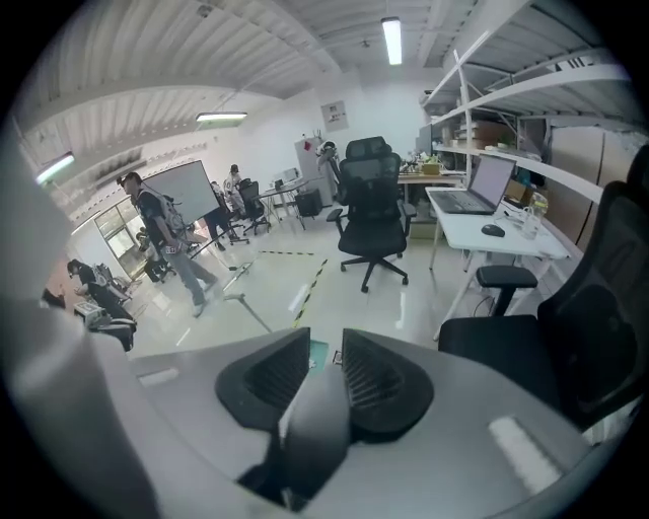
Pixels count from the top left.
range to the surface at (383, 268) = 1483 mm
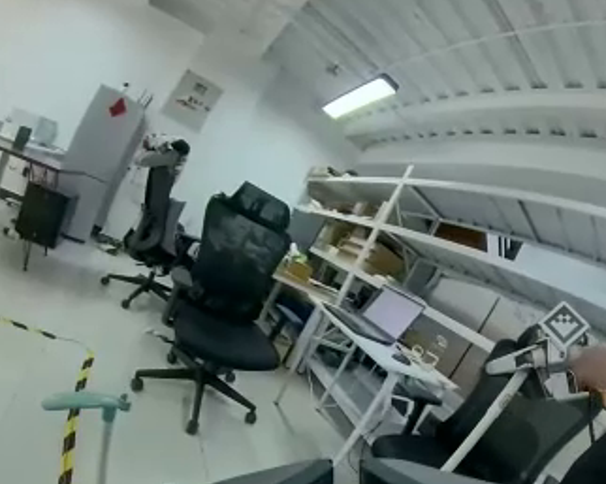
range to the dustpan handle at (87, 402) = 301 mm
